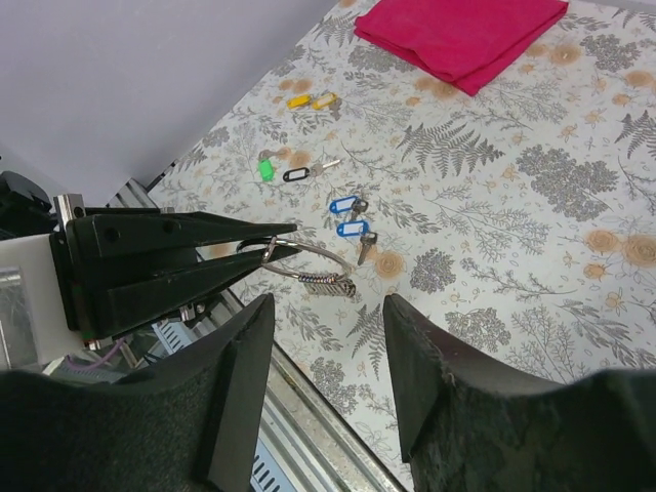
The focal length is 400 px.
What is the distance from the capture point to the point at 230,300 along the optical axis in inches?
24.14

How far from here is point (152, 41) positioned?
72.4 cm

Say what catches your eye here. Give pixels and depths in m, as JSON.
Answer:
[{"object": "small green plastic tag", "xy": [267, 169], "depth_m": 0.701}, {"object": "small dark oval clip", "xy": [297, 173], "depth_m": 0.672}]

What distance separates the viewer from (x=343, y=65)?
2.468 ft

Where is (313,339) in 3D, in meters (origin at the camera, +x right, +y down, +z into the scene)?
(-0.025, 0.118, 0.534)

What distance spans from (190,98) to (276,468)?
2.338ft

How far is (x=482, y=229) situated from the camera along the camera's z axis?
516 millimetres

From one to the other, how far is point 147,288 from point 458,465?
0.18 m

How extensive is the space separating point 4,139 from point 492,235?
2.579ft

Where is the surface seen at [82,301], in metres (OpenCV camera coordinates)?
(-0.120, 0.025, 0.192)

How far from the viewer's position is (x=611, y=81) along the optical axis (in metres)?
0.54

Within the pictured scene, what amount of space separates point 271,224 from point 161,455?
20.1 cm

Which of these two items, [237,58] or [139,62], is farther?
[237,58]

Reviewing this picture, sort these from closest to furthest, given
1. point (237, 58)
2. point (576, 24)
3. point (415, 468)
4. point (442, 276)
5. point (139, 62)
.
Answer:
point (415, 468)
point (442, 276)
point (576, 24)
point (139, 62)
point (237, 58)

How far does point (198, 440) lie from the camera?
0.222 feet

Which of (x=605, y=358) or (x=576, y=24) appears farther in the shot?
(x=576, y=24)

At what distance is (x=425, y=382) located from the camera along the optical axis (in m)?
0.09

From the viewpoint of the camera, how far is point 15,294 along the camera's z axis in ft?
0.53
